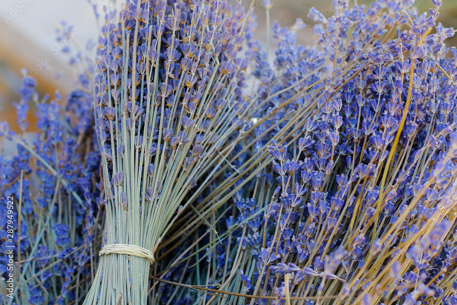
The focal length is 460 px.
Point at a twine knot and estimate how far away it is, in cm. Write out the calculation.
Pixel: (128, 251)
Edges: (103, 248), (153, 254)
Apparent size = √((153 − 103)² + (254 − 248)²) = 50 px
Real size ≈ 3.7 cm
Depth = focal length × real size / apparent size = 460 × 3.7 / 50 = 34.0 cm
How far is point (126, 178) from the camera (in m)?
0.345
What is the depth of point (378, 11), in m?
0.396
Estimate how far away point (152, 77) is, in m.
0.360
